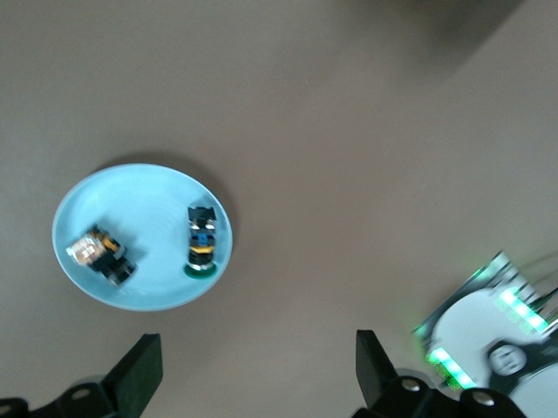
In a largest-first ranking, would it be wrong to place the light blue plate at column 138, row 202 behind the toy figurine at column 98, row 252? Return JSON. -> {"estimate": "yes"}
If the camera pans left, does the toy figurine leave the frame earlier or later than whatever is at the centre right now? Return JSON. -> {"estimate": "later"}
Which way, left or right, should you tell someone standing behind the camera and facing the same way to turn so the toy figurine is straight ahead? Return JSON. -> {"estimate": "left"}
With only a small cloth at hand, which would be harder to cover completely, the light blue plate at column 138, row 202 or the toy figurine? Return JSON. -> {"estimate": "the light blue plate"}
